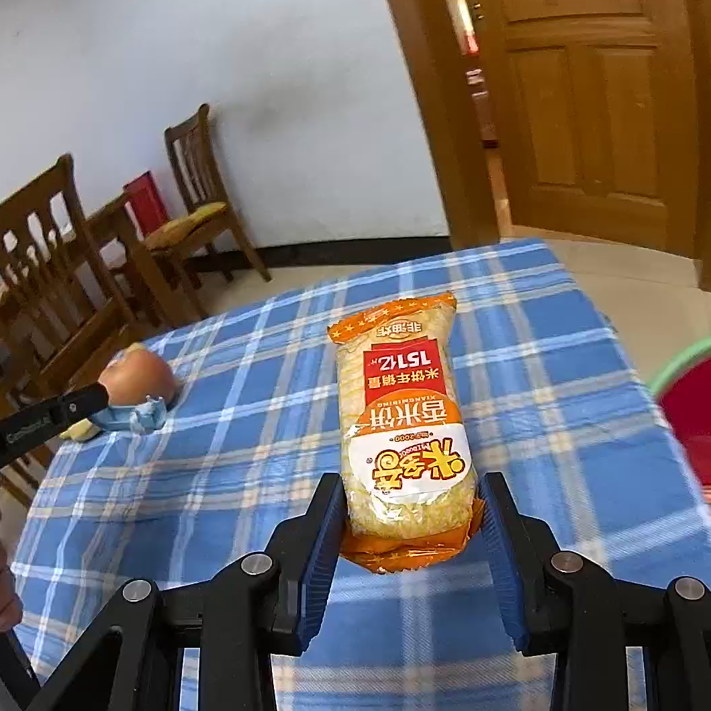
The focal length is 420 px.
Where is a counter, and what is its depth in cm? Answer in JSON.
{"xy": [264, 388], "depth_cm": 32.0}
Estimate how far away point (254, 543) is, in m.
0.21
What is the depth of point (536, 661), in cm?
13.9
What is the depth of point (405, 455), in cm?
11.4
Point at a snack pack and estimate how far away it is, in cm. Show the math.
Position in the image: (404, 428)
Endpoints: (341, 437), (464, 428)
Size in pixels = sqrt((464 - 341)**2 + (437 - 428)**2) = 123 px
Actual size ~ 3.6 cm
Depth = focal length * actual size / size in pixels = 420 * 3.6 / 123 = 12.3 cm
